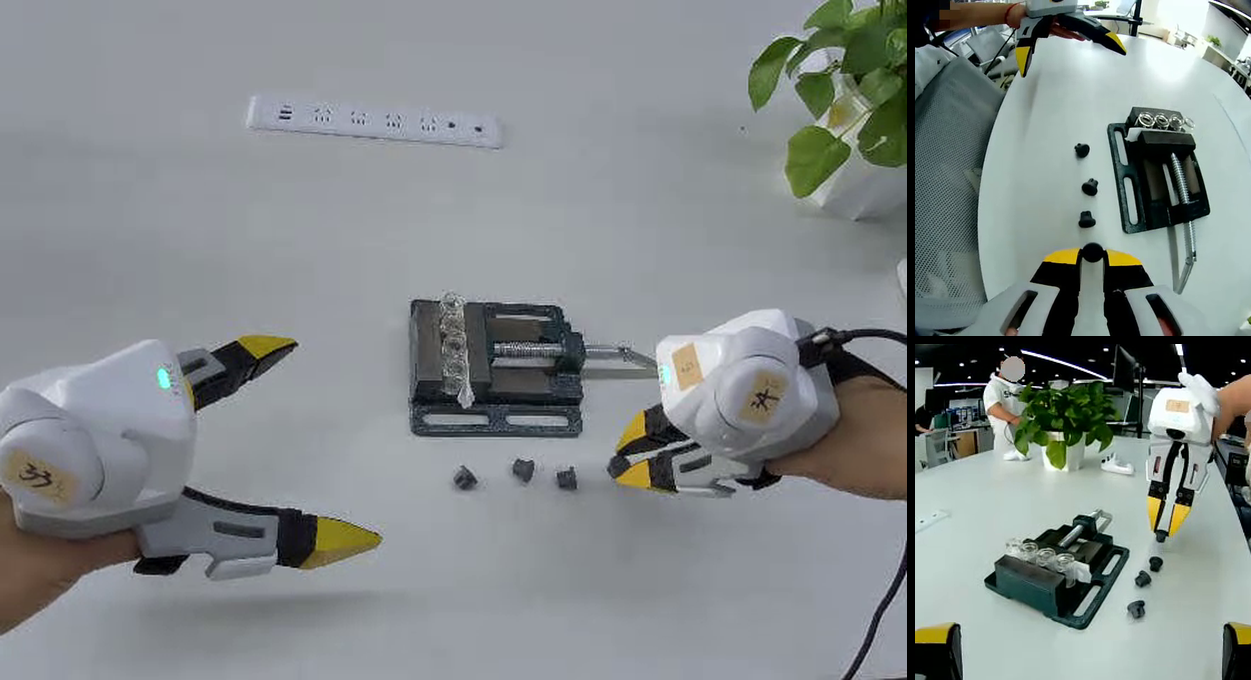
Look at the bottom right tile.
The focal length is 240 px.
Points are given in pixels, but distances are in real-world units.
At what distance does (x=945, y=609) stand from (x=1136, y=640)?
209mm

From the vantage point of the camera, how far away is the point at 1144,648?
0.182 m

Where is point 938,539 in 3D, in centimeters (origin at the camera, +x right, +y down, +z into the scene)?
(-25.3, 4.4, 35.4)

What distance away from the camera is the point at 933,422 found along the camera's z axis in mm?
2951

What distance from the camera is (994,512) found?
458 millimetres

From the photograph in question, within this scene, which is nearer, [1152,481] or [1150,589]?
[1150,589]

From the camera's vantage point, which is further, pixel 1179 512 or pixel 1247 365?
pixel 1247 365

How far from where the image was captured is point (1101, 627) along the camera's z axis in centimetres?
20.9

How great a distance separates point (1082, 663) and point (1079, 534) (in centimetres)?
17.5

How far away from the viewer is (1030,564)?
231mm

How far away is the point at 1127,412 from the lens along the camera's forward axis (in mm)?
1822

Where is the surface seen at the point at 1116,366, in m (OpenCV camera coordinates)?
(0.257, -1.139, 1.567)

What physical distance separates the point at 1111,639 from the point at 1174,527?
16.5 cm

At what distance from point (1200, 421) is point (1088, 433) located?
56.0 cm

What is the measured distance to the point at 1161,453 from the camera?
0.290 m

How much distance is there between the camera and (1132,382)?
1823 millimetres

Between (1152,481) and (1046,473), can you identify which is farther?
(1046,473)

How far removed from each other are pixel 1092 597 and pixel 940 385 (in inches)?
261.66

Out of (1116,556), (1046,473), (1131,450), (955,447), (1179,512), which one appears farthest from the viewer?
(955,447)

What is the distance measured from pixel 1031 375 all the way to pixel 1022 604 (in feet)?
21.079

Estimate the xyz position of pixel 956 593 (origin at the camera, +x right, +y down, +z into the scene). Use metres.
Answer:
(-0.153, 0.096, 0.240)

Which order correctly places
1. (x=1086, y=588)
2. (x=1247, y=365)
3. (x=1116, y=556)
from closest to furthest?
(x=1086, y=588), (x=1116, y=556), (x=1247, y=365)

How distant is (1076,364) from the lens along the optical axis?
492.7 centimetres
